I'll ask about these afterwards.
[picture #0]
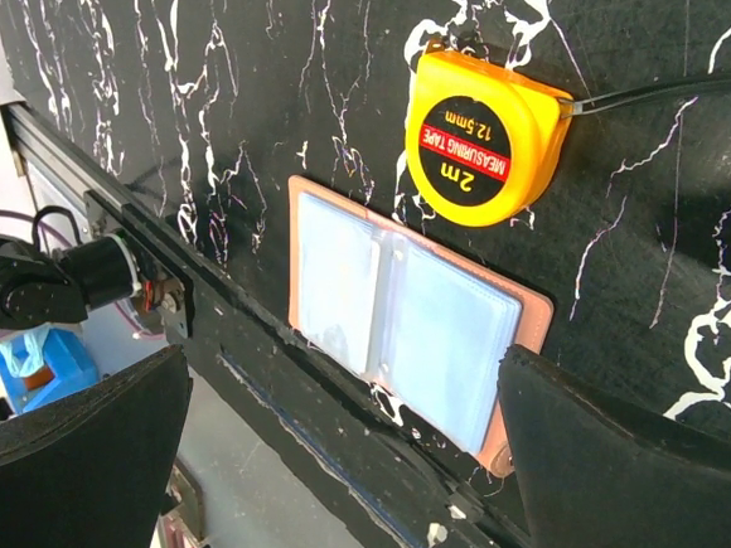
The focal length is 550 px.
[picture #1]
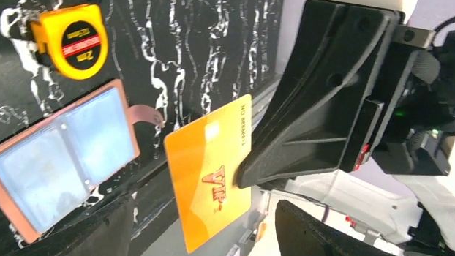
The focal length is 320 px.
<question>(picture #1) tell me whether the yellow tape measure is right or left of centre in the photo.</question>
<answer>Left</answer>
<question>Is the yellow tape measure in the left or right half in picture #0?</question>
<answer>Right</answer>
